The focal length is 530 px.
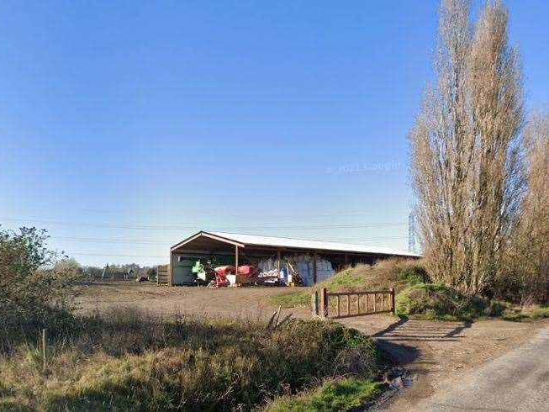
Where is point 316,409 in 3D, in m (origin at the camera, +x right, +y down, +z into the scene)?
(0.62, 3.06, 8.06)

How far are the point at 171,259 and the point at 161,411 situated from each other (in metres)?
36.5

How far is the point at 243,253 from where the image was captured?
139ft

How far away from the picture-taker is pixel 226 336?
413 inches

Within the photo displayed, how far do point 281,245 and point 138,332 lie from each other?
2935cm

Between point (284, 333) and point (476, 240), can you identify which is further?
point (476, 240)

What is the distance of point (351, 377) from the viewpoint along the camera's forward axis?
1012 centimetres

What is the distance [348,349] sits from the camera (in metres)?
11.6

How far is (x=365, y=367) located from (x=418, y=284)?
1351 cm

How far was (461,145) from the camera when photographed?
26124 mm

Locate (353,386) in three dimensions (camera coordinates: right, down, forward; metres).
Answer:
(1.39, 3.18, 9.52)

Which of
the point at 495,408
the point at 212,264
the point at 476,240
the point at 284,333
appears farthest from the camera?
the point at 212,264

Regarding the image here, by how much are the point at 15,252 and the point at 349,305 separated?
10.9 metres

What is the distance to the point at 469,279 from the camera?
25666mm

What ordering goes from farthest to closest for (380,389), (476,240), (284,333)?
1. (476,240)
2. (284,333)
3. (380,389)

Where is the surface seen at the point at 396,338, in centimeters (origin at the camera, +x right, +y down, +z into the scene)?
(329, 360, 1473)

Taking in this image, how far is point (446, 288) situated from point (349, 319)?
6.79 m

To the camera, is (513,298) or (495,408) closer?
(495,408)

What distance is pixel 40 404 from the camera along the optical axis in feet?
22.1

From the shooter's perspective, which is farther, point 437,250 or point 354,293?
point 437,250

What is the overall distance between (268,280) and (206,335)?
94.7 ft

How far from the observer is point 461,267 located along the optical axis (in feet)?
84.1

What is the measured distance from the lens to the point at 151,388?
7884mm
